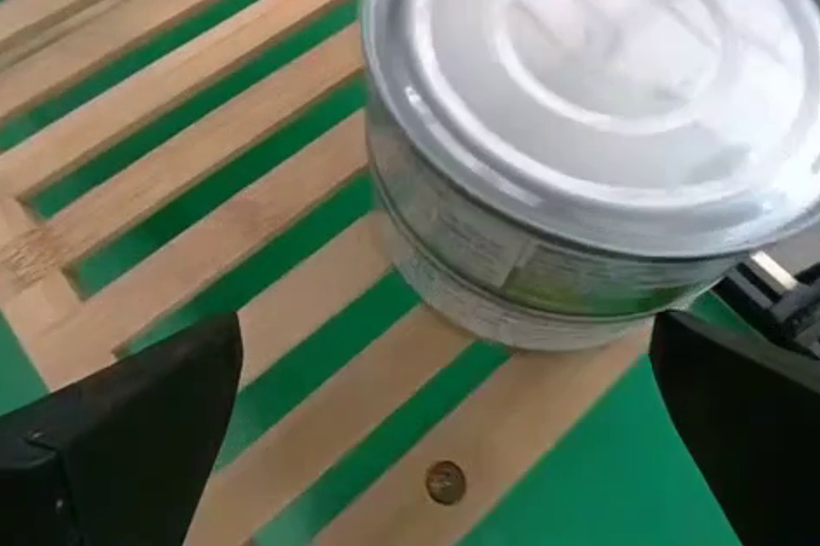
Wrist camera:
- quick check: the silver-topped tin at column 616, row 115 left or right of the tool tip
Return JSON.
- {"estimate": "right"}
